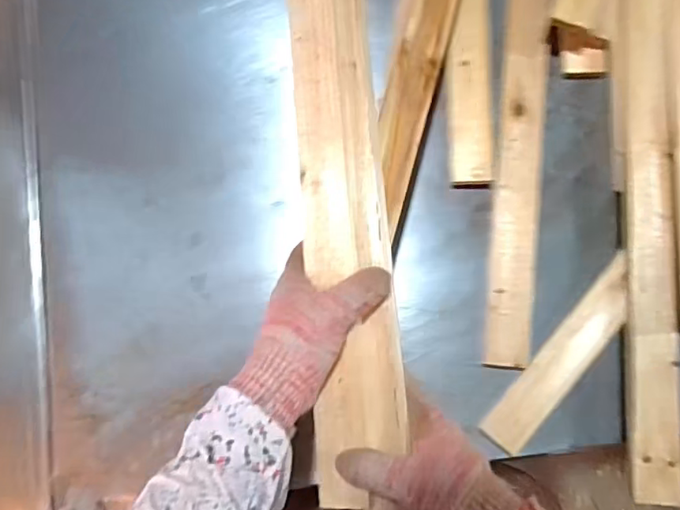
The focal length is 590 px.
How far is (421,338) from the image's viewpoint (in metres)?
0.572

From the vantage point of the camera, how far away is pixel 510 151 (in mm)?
565

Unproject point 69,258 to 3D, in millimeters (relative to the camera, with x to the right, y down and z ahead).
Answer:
(-266, 3, 584)

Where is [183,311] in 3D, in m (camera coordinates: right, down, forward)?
(-0.152, 0.055, 0.577)

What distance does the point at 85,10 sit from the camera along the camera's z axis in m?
0.610

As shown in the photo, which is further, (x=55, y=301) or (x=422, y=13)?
(x=55, y=301)

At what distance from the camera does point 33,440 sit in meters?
0.572

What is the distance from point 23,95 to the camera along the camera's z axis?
602 millimetres

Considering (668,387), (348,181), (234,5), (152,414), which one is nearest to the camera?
(348,181)

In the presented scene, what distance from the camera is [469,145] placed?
570 mm

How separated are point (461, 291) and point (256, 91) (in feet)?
0.962

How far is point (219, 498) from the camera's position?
0.377 metres

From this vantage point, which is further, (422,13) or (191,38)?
(191,38)

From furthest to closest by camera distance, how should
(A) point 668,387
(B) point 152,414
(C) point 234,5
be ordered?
(C) point 234,5 → (B) point 152,414 → (A) point 668,387

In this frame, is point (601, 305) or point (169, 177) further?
point (169, 177)

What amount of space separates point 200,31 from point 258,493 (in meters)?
0.461

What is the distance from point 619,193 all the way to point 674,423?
211 millimetres

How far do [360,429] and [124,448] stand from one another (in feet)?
0.851

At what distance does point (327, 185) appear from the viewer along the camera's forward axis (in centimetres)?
45.9

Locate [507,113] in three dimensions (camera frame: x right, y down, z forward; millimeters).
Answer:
(165, -139, 572)

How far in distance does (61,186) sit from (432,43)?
1.278 feet

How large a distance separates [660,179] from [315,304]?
34.2 cm

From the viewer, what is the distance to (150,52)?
2.002 ft
